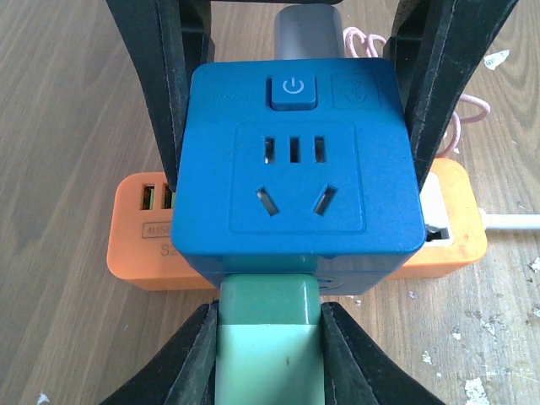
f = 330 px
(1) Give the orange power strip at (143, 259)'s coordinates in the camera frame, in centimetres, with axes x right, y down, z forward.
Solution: [-5.1, 2.2, 13.6]
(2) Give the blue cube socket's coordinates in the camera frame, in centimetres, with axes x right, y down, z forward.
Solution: [0.5, -0.4, 7.9]
